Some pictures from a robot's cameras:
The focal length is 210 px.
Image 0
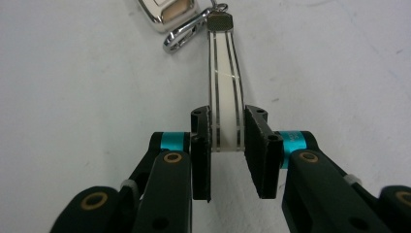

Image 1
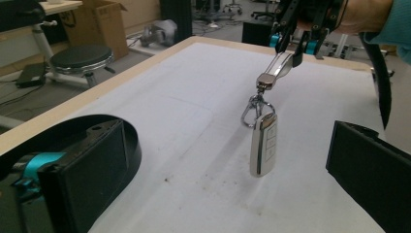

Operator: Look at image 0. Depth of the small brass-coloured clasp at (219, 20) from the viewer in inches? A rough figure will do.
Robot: Roughly 5 inches.
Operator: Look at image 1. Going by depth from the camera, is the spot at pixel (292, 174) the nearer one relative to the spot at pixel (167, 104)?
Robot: Yes.
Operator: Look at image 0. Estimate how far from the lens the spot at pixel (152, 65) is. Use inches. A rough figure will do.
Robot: Roughly 6 inches.
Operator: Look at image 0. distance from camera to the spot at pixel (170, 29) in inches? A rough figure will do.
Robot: Roughly 6 inches.
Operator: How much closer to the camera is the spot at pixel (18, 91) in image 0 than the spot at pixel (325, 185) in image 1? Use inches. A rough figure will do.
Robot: 4 inches.
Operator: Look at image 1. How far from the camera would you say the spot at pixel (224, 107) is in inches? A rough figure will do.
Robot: Roughly 16 inches.
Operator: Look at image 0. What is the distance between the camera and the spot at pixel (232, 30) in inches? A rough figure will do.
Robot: Roughly 5 inches.
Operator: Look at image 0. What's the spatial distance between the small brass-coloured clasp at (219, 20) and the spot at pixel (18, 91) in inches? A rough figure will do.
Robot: Roughly 6 inches.
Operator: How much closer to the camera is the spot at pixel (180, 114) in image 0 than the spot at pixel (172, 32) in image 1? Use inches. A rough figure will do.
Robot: 88 inches.
